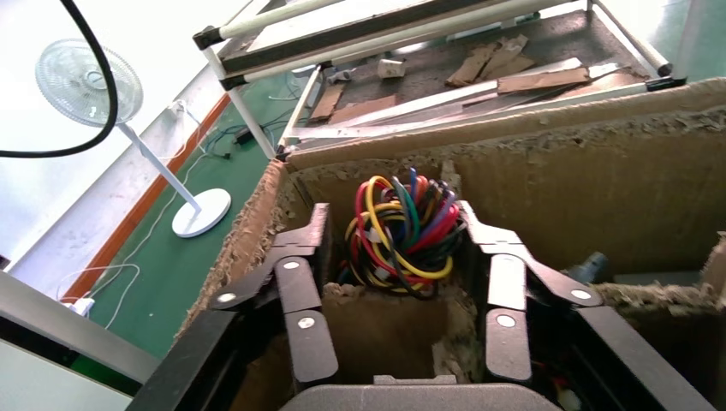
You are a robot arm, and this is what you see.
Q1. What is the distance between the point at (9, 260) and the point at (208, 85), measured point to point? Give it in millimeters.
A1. It comes to 1707 mm.

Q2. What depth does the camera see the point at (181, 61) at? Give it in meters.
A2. The point at (181, 61) sits about 2.552 m away.

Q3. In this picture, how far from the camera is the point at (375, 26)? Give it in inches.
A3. Estimated at 33.4 in.

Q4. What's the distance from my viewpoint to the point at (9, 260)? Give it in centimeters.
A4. About 164.2 cm from the camera.

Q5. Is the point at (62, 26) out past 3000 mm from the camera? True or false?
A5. False

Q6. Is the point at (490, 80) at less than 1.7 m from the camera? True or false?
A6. True

